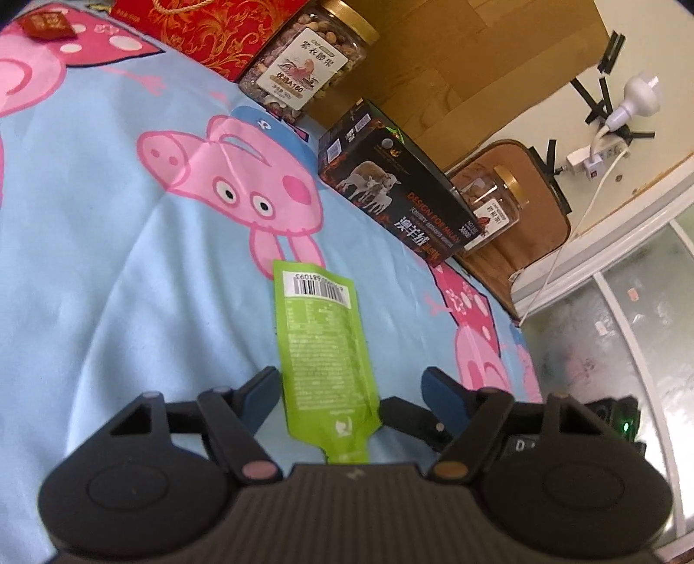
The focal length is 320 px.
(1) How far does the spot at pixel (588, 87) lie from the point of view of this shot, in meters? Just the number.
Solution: 0.387
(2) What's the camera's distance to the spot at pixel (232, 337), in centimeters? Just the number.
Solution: 14.8
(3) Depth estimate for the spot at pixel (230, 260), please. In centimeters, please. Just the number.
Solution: 16.9
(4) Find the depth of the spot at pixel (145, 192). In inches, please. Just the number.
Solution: 5.5
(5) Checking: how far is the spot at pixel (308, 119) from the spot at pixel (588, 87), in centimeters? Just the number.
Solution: 52.7
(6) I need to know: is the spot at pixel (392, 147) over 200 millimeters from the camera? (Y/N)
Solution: Y
